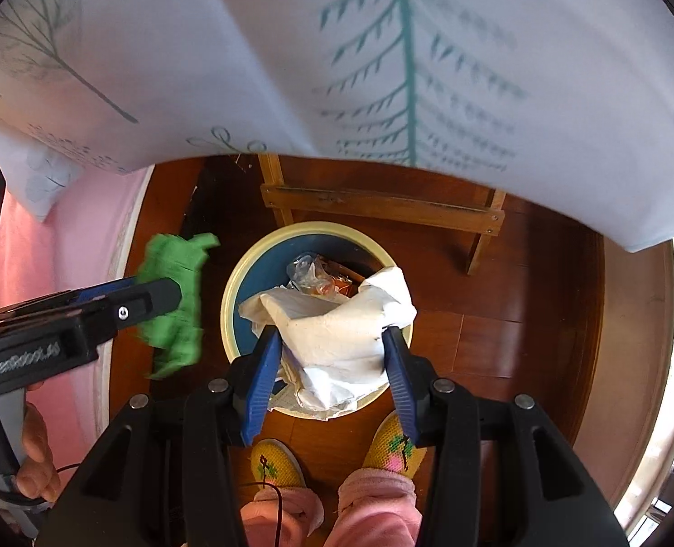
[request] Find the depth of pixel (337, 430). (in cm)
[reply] 53.6
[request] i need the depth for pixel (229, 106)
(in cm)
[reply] 7.4
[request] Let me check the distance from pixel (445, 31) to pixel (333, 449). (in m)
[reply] 0.658
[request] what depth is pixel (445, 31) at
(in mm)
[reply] 37
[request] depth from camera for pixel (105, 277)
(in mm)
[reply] 334
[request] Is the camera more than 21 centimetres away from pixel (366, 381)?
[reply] No.
